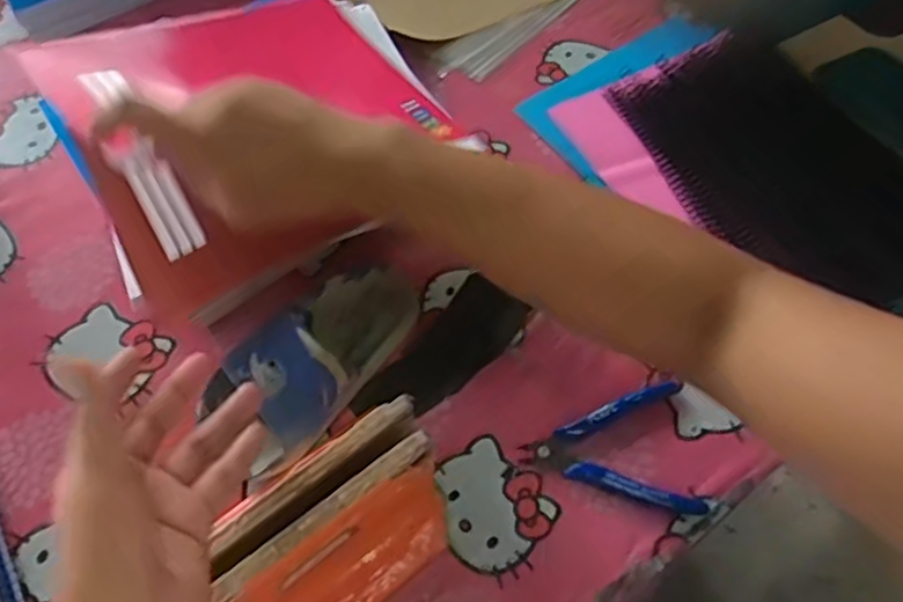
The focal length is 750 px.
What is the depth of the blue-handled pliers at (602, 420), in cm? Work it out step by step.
Edge pixels: (530, 448), (713, 507)
True size across the line of sight ≈ 13.1 cm
Size in the image = √((713 − 530)² + (507 − 448)²) = 192 px
Depth = focal length × true size ÷ size in the image = 750 × 13.1 ÷ 192 = 51.2 cm
